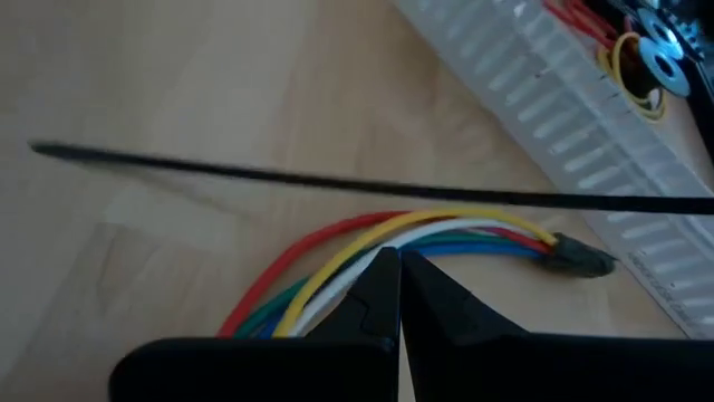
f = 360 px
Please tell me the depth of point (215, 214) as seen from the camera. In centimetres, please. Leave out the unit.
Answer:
13.3
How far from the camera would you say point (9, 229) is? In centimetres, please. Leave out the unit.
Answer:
10.7
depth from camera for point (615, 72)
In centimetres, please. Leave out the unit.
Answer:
32.5
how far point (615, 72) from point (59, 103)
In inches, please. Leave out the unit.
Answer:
15.9
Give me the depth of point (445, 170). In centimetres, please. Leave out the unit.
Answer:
19.3
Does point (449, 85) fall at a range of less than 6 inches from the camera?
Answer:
Nope.
